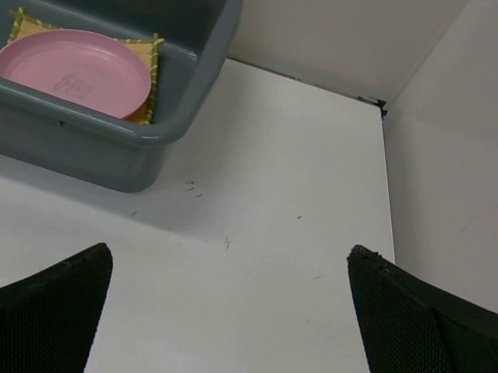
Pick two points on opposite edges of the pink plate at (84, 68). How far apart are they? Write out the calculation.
Actual span ≈ 19.5 cm
Edge pixels: (12, 42), (150, 90)
Span in the image = √((150 - 12)² + (90 - 42)²) = 146 px
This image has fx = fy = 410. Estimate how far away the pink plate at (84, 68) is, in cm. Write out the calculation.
Distance = focal length × actual span / span in the image = 410 × 19.5 / 146 = 54.8 cm
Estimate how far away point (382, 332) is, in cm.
11.1
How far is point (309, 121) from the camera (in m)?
0.667
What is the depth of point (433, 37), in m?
0.644
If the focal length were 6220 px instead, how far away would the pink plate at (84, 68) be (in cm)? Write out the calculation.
Distance = focal length × actual span / span in the image = 6220 × 19.5 / 146 = 830.8 cm
